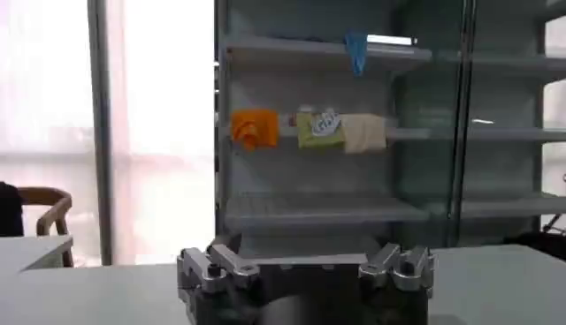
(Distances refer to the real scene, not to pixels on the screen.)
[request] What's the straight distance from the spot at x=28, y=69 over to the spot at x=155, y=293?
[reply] 1.75 m
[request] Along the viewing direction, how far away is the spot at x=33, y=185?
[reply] 1.65 m
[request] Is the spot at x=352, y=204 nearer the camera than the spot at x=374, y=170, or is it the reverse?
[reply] the spot at x=352, y=204
